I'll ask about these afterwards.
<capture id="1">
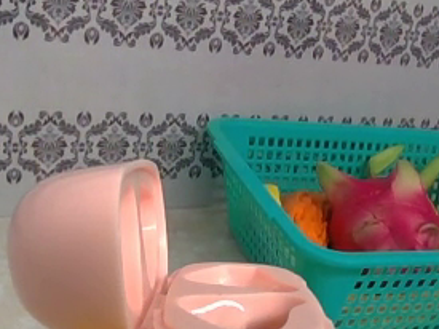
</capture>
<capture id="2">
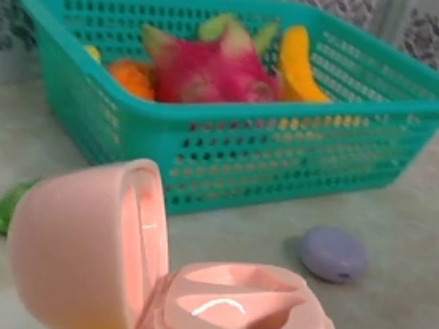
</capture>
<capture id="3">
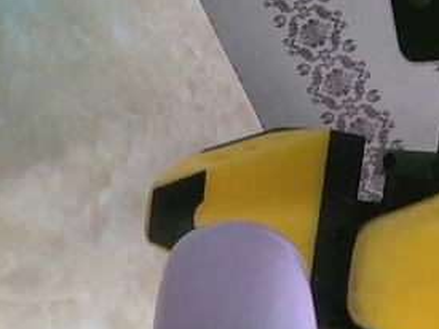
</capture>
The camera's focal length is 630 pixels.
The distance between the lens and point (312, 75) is 0.694 metres.
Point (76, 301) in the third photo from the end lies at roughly 0.073 metres from the camera.
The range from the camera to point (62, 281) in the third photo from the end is 0.073 metres.
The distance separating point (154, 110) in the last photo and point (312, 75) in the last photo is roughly 0.284 metres.
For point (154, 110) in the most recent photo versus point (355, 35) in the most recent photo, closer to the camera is point (154, 110) in the most recent photo.
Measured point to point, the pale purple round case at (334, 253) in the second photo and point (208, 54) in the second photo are 0.187 metres apart.
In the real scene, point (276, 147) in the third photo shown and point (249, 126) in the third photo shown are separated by 0.436 metres, point to point.
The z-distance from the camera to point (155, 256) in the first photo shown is 0.092 metres.
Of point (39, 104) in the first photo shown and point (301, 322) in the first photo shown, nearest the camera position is point (301, 322) in the first photo shown.
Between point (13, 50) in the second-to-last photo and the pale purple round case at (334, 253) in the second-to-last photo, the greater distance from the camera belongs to point (13, 50) in the second-to-last photo.
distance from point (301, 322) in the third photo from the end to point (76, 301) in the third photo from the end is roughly 0.026 metres
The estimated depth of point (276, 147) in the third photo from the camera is 0.175 metres.
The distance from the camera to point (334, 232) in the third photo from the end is 0.554 metres.
